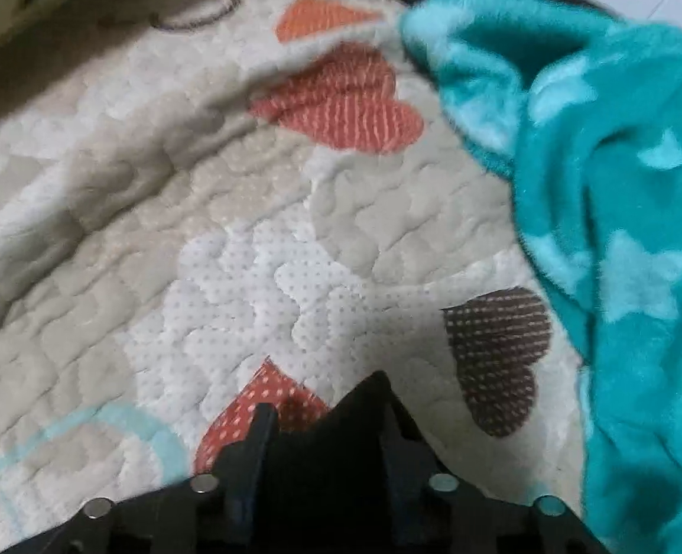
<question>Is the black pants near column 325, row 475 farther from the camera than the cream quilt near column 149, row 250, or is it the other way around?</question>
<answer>The cream quilt</answer>
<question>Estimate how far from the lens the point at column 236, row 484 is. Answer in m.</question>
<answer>0.072 m</answer>
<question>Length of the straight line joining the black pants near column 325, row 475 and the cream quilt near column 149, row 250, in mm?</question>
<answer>116 mm</answer>
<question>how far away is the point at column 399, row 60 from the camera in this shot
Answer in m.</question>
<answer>0.214 m</answer>
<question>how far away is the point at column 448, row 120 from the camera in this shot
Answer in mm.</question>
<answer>205 mm</answer>
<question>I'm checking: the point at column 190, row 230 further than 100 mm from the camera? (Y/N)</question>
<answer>Y</answer>
